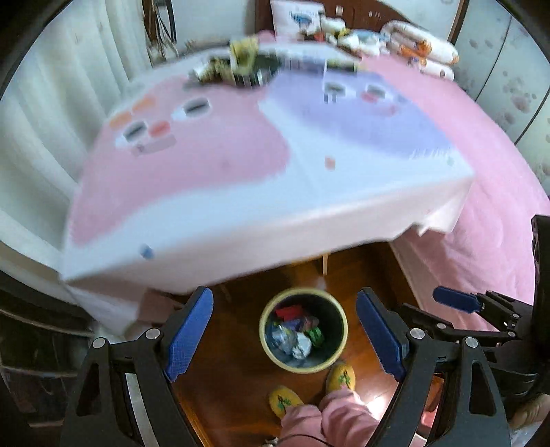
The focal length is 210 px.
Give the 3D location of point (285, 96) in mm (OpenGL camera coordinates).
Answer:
(5, 223, -295)

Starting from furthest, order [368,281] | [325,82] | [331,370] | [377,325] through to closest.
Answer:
1. [368,281]
2. [331,370]
3. [325,82]
4. [377,325]

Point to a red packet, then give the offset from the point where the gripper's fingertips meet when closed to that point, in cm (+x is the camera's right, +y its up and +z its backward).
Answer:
[288,312], offset (1.9, -23.1, -55.7)

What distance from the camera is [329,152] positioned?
0.24 metres

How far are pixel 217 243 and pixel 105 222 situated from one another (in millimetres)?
149

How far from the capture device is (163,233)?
0.18 metres

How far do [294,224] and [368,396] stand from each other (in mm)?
828

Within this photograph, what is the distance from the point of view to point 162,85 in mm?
344

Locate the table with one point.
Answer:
[241, 213]

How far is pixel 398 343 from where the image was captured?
0.205ft

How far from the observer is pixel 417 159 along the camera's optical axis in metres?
0.25

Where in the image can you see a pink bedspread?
(481, 144)

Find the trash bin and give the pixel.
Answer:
(303, 364)

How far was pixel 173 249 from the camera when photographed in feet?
0.59

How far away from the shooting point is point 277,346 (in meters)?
0.64

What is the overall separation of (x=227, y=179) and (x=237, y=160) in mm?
30

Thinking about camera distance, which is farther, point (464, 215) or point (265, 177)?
point (464, 215)

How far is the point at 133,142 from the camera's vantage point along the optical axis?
0.804 ft

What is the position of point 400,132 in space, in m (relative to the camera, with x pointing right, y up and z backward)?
(0.187, 0.161, -0.273)

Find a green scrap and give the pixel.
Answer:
[316, 334]

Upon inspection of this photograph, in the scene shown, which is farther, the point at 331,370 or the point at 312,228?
the point at 331,370

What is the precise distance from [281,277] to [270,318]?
0.26 m
